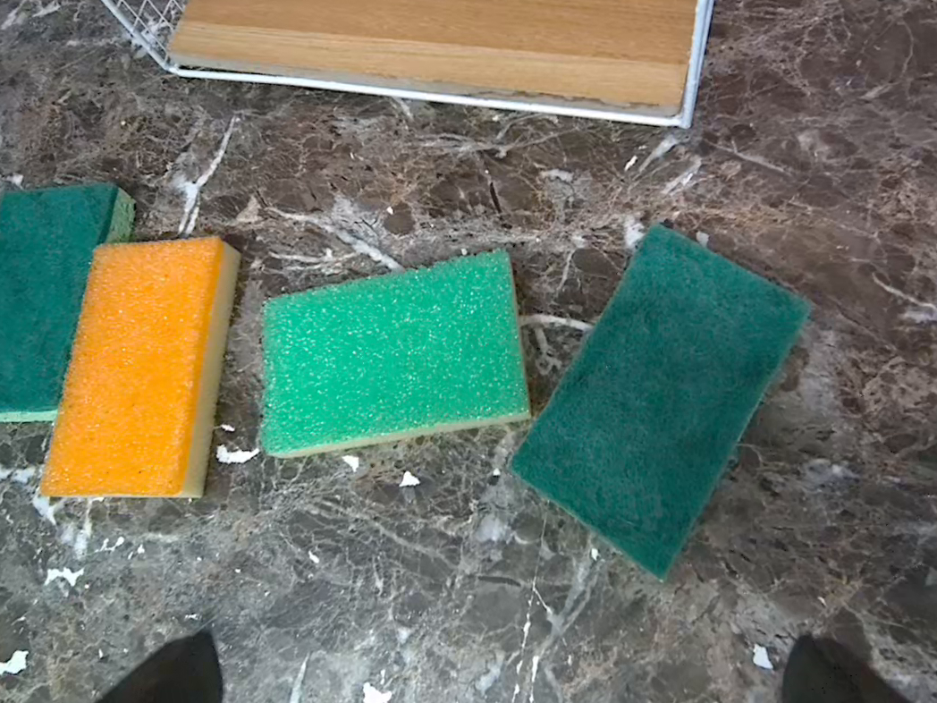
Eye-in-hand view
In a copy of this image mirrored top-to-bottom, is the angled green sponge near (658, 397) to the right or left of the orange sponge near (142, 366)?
Right
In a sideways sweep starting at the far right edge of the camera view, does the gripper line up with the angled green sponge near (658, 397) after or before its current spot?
Before
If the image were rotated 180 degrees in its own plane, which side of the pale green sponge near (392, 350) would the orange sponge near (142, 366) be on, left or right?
Right
